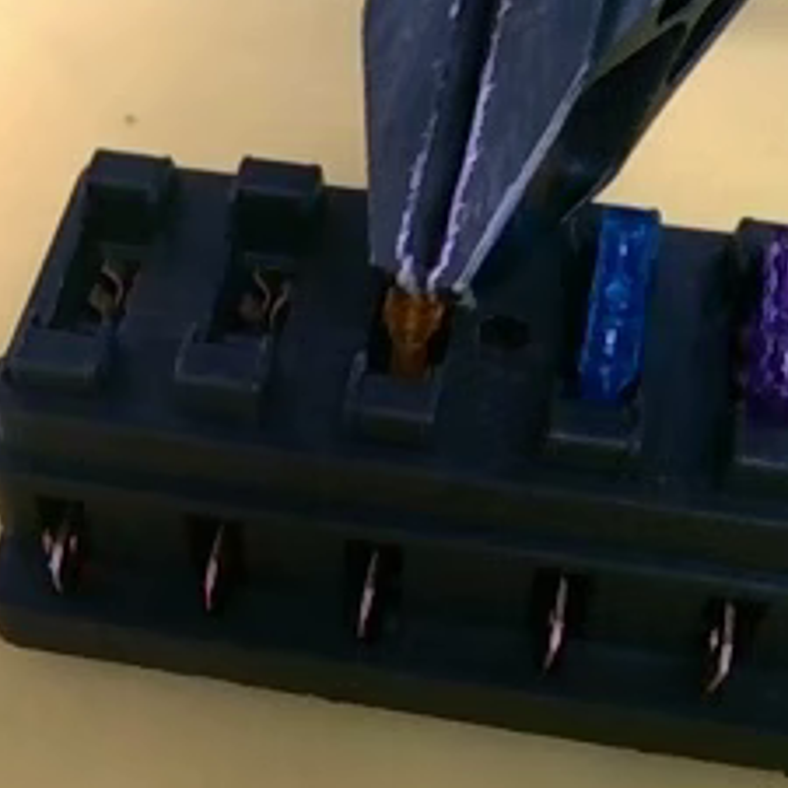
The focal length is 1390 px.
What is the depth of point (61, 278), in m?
0.13
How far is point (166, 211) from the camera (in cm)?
13.6
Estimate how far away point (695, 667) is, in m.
0.13
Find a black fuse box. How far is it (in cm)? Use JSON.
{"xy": [232, 499], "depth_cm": 12.6}
